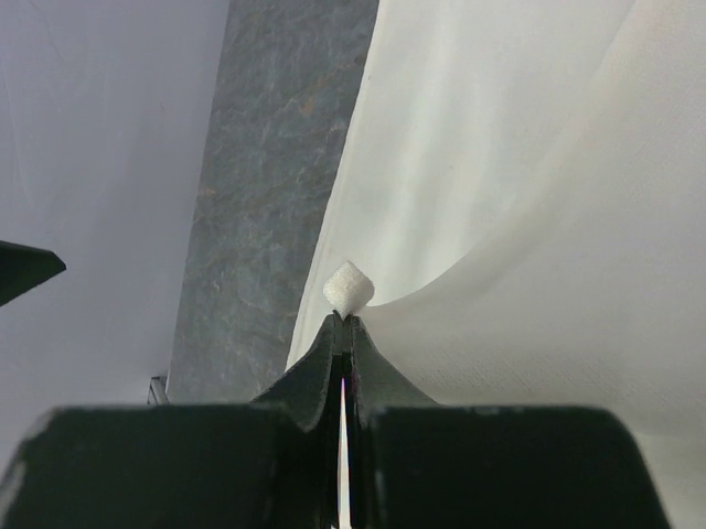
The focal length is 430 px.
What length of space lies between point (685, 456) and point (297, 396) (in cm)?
14.3

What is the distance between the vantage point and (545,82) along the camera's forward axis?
0.628ft

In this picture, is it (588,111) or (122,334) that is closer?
(588,111)

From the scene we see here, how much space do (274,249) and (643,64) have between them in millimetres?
300

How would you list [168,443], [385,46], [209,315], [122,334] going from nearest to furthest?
[168,443]
[385,46]
[209,315]
[122,334]

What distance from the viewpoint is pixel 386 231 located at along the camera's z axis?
10.65 inches

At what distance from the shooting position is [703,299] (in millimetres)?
143

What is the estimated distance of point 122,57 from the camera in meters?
0.553

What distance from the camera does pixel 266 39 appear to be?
0.440m

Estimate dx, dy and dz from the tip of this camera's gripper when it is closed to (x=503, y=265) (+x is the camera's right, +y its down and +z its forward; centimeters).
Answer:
(7.2, -2.1, 4.9)

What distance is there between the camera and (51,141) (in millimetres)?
541

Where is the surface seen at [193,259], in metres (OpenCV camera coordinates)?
(-0.214, -0.008, 0.584)

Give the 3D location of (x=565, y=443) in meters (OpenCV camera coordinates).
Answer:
(0.016, 0.013, 0.032)

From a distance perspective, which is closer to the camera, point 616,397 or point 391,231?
point 616,397

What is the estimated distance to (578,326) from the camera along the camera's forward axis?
16.9 cm

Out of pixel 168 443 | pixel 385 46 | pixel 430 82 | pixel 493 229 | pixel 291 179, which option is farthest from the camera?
pixel 291 179

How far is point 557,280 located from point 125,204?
0.602 meters

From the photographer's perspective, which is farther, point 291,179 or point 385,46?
point 291,179

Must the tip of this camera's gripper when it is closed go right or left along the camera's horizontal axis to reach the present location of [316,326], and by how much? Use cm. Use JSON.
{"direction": "left", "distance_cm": 2.4}

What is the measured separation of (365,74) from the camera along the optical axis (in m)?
0.298

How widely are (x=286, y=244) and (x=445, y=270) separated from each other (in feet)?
0.597

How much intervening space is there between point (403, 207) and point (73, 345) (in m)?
0.601

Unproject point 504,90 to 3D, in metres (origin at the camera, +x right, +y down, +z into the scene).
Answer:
(0.075, -0.085, 0.208)

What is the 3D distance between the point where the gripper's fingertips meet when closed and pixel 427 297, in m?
0.097

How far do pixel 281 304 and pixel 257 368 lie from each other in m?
0.076

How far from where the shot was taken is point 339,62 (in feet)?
1.078

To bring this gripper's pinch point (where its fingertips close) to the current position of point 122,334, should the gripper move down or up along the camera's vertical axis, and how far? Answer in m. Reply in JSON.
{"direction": "down", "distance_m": 0.087}
